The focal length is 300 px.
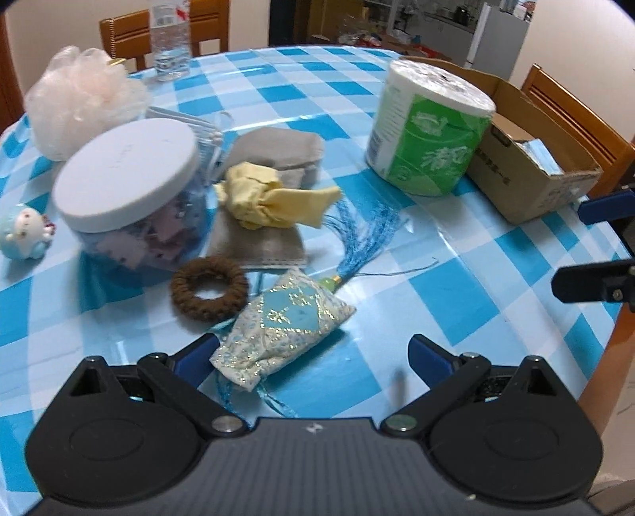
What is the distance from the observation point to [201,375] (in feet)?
0.386

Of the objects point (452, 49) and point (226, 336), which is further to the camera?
point (452, 49)

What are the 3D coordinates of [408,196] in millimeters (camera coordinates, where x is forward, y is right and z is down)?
(250, 83, -63)

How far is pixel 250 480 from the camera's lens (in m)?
0.042

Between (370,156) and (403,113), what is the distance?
6.3 cm

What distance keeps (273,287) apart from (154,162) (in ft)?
0.322

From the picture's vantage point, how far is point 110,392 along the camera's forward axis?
2.45 inches

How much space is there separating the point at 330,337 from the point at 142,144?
16.3 cm

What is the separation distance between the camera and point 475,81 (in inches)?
14.50

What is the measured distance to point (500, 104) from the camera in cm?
40.2

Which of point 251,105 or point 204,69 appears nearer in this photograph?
point 251,105

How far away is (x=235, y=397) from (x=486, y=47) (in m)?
2.506

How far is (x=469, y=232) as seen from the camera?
234 millimetres

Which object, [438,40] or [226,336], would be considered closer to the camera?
[226,336]

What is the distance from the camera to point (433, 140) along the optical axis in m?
0.203

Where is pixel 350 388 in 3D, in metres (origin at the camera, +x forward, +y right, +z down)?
(0.152, 0.020, 0.067)

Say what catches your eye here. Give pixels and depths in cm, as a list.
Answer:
- embroidered sachet [284, 324]: 14.4 cm
- table [278, 85]: 36.7 cm

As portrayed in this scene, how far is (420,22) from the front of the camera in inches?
122.32
